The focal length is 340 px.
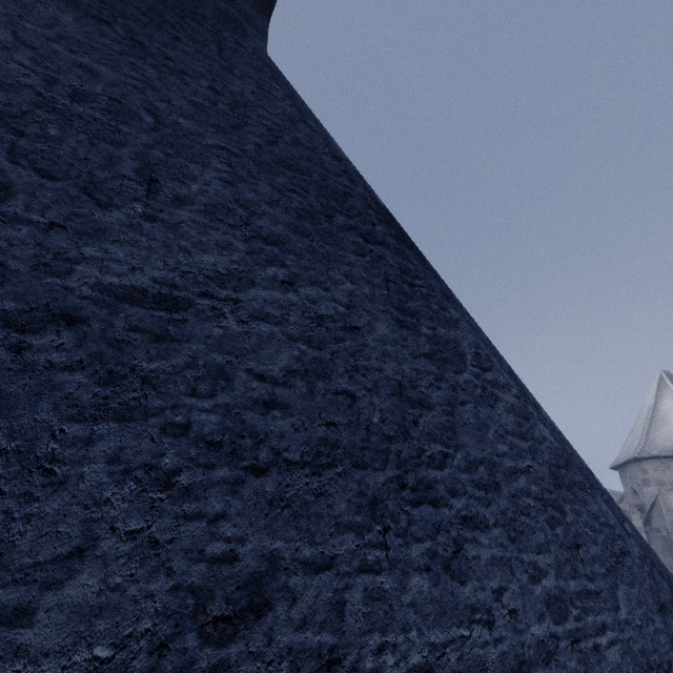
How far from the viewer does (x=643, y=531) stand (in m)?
14.1

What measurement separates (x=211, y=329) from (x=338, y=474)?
116 cm

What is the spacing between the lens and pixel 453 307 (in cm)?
326

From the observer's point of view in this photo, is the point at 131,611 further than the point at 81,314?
No

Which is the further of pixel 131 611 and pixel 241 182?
pixel 241 182

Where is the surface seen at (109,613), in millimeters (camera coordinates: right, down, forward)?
(-915, 1119, 1358)

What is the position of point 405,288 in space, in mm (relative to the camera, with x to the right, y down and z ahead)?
(620, -431, 3029)

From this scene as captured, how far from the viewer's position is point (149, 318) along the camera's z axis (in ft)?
6.20

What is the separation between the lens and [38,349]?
5.23 feet

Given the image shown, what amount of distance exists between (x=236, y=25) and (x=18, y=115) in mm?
2495

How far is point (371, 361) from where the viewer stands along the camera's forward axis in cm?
251

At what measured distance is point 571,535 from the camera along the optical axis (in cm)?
277

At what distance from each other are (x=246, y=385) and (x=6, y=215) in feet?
4.99

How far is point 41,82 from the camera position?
2119 mm

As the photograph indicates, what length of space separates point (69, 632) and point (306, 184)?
3080 mm

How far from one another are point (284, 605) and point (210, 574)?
399 millimetres

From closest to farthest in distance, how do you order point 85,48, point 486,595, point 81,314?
1. point 81,314
2. point 486,595
3. point 85,48

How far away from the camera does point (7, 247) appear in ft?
5.58

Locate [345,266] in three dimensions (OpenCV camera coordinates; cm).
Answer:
(7, -58, 278)

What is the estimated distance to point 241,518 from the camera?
1707mm

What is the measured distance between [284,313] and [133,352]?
3.05ft

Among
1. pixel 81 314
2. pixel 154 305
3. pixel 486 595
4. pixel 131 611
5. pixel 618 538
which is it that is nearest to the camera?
pixel 131 611

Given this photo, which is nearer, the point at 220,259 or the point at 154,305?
the point at 154,305
